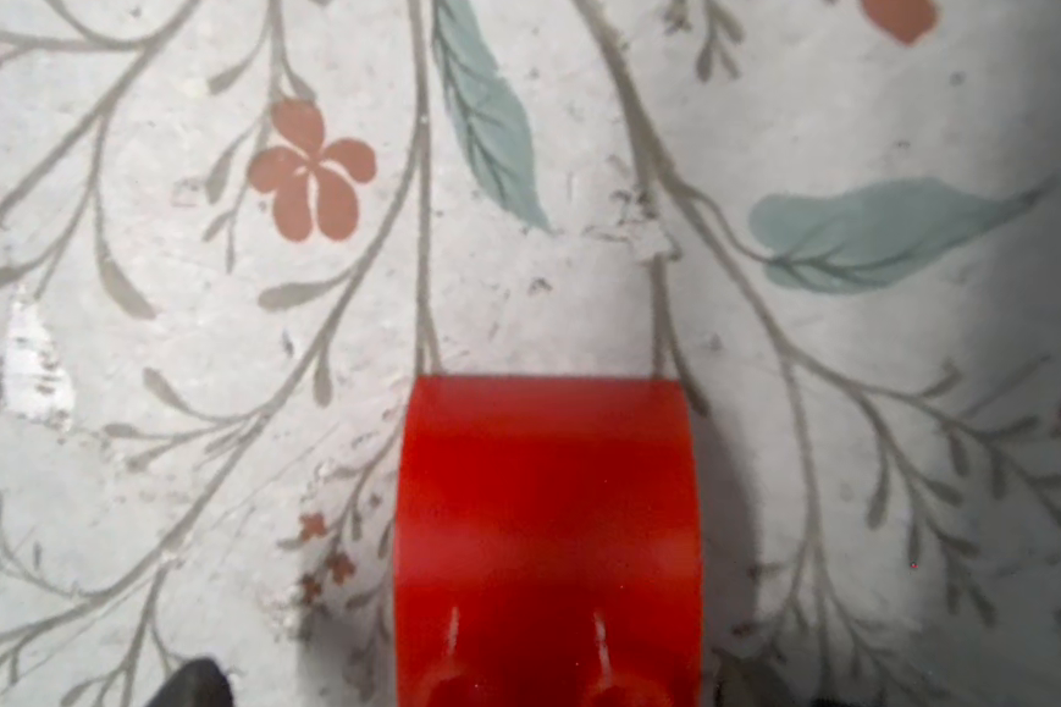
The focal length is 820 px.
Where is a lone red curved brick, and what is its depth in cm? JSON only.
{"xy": [543, 526], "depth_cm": 8.4}
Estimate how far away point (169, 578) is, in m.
0.109
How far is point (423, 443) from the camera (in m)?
0.090
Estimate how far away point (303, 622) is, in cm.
10.8
